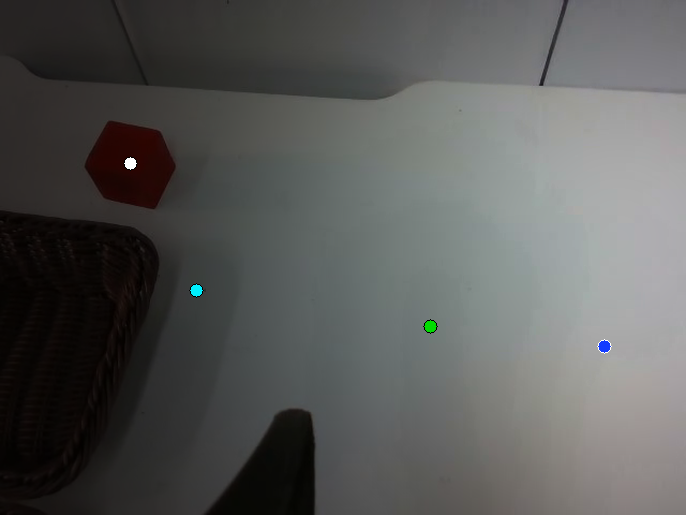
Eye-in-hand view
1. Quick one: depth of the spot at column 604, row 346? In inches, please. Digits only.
19.2
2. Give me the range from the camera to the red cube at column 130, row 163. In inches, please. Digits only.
21.1
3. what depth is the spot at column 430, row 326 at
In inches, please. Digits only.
19.8
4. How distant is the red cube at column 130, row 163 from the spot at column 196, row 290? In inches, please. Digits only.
4.6
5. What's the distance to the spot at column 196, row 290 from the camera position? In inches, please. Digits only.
20.9
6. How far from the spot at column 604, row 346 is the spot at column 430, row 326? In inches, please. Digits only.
5.0
